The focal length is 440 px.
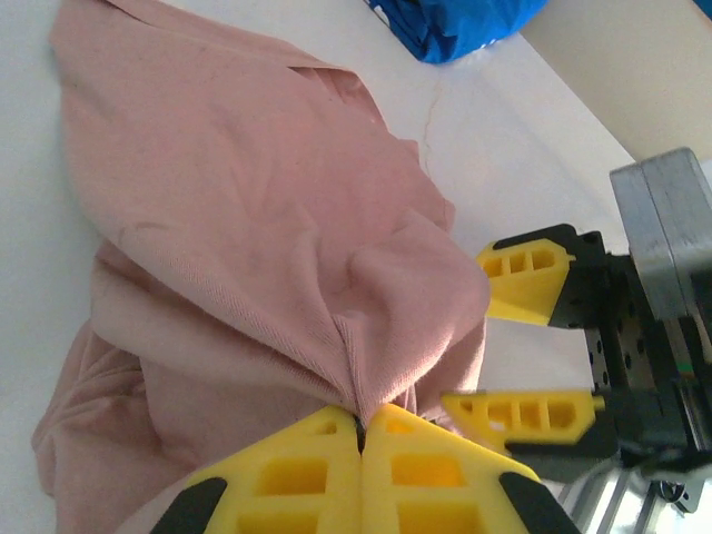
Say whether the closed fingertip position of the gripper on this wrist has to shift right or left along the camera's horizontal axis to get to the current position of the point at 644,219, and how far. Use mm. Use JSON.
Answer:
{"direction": "right", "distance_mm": 86}

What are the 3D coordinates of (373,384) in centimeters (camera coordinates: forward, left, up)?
(9.4, -0.4, -2.5)

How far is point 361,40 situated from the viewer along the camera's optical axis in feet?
1.44

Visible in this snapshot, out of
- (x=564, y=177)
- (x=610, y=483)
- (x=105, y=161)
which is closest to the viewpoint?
(x=105, y=161)

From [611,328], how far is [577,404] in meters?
0.06

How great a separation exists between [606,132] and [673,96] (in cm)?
9.6

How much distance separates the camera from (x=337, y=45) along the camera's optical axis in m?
0.42

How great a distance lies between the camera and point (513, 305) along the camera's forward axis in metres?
0.23

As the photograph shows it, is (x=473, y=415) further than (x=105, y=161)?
No

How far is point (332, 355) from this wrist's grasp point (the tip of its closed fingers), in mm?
19

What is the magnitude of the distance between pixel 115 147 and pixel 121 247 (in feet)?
0.29

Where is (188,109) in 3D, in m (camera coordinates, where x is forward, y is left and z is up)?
(0.313, 0.121, 0.113)

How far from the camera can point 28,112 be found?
0.28 m

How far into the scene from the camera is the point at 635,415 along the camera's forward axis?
15.2cm

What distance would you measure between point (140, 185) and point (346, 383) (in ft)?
0.76

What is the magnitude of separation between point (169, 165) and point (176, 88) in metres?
0.07

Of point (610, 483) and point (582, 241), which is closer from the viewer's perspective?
point (582, 241)

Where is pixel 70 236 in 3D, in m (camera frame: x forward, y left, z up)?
(0.267, 0.176, 0.018)

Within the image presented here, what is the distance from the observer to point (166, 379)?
21.7 centimetres

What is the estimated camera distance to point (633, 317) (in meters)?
0.18

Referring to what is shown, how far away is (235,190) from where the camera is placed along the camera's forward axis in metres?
0.30

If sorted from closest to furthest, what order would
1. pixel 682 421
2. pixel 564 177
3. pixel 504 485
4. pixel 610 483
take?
pixel 504 485
pixel 682 421
pixel 610 483
pixel 564 177

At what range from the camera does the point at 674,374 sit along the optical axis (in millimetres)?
159

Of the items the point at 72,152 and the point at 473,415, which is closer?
the point at 473,415

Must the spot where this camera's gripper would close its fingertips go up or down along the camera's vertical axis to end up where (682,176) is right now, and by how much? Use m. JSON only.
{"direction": "up", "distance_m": 0.062}

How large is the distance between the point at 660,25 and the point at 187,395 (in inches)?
25.53

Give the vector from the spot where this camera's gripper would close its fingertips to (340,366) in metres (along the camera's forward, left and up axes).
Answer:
(0.007, 0.005, 0.012)
